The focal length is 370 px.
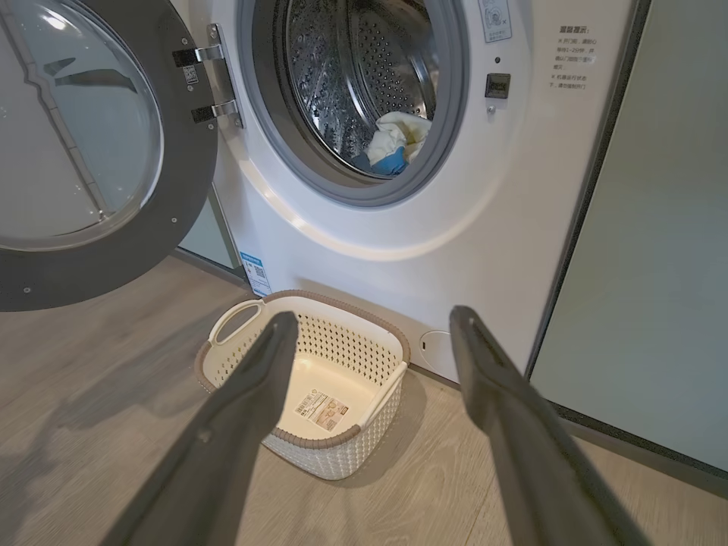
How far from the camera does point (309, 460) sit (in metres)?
0.465

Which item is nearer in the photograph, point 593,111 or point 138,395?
point 593,111

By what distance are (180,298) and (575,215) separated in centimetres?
85.7

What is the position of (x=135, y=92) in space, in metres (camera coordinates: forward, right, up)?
(0.462, -0.288, 0.228)

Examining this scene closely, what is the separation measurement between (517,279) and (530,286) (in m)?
0.016

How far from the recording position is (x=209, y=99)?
0.527 metres

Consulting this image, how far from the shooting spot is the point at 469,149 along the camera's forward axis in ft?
1.301

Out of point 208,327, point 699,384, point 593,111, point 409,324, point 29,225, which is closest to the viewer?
point 593,111

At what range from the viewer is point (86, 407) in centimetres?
67.1

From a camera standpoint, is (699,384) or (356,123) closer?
(699,384)

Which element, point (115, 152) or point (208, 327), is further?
point (208, 327)

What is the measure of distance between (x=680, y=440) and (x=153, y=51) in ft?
2.654

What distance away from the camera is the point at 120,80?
1.475 feet

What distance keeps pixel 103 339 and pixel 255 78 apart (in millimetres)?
659

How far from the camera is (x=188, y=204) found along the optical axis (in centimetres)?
55.3

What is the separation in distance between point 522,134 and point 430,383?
1.459 feet

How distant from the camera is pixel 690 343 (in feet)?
1.172

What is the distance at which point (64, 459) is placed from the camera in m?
0.592

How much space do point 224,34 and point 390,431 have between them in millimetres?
625

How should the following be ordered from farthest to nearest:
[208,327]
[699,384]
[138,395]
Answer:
[208,327], [138,395], [699,384]

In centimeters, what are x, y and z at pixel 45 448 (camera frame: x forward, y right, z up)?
(61.0, -53.5, -29.4)

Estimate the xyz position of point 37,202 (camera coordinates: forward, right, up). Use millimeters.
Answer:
(437, -390, 85)

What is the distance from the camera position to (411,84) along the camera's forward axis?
0.641 m
